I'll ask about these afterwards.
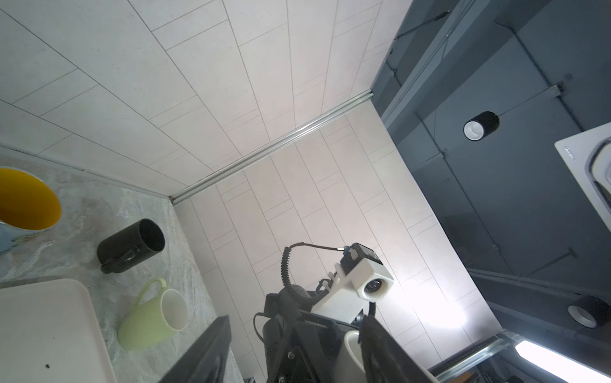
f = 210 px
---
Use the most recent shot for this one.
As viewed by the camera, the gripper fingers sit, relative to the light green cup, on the right.
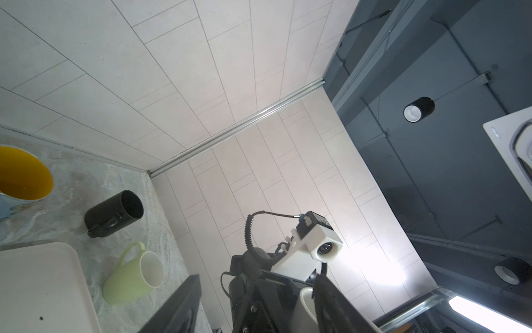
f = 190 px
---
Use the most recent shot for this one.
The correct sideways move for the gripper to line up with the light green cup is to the left.
